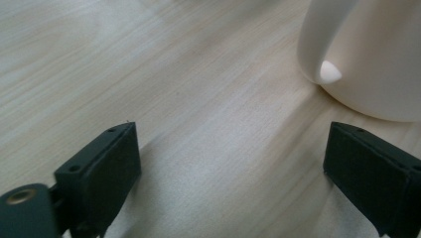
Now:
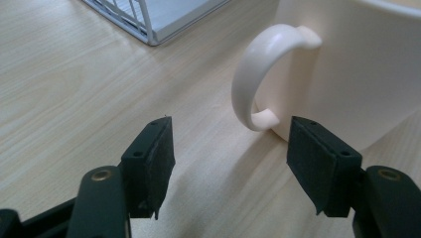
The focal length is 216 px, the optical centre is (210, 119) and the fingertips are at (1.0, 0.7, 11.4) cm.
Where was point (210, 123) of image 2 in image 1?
[248, 80]
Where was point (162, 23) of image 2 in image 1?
out of view
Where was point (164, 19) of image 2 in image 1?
out of view
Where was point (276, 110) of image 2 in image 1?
[339, 64]
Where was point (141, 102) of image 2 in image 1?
[168, 53]
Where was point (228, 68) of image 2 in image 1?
[269, 21]
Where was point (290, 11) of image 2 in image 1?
out of view
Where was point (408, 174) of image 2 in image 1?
out of view
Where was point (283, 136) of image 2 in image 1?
[339, 98]
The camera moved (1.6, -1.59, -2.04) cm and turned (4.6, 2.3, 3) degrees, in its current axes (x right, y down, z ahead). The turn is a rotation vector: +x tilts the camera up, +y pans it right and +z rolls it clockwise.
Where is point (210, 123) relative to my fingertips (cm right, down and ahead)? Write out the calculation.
Match in image 1: (248, 80)
Lens distortion: small
Corrected for the turn = (248, 80) rotated by (-4.6, -2.3, -3) degrees = (237, 96)
Shift in x = 237 − 210 = 27 px
Pixels from centre = 237 − 210 = 27 px
Depth = (focal length × move right − pixels from centre × move ahead) ÷ shift = (216 × 1.6 − 27 × (-2.04)) ÷ 27 = (345.6 − (-55.08)) ÷ 27 = 400.68 ÷ 27 = 14.8 cm
Right of the camera = (x − centre x) × depth ÷ focal length = (210 − 210) × 14.8 ÷ 216 = 0.0 cm
Down from the camera = (y − centre y) × depth ÷ focal length = (123 − 119) × 14.8 ÷ 216 = 0.3 cm
Offset = (right, down, depth) − fingertips = (0.0, 0.3, 14.8) − (1.0, 0.7, 11.4) = (-1.0, -0.4, 3.4) cm
Between the fingers? no
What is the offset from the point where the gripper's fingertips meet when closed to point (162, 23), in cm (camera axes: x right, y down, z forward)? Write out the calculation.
Match in image 1: out of view, so can't triangulate
Depth by eye ≈ 18.1 cm
Right of the camera = (x − centre x) × depth ÷ focal length = (162 − 210) × 18.1 ÷ 216 = -4.0 cm
Down from the camera = (y − centre y) × depth ÷ focal length = (23 − 119) × 18.1 ÷ 216 = -8.0 cm
Offset = (right, down, depth) − fingertips = (-4.0, -8.0, 18.1) − (1.0, 0.7, 11.4) = (-5.0, -8.7, 6.7) cm
Between the fingers? no
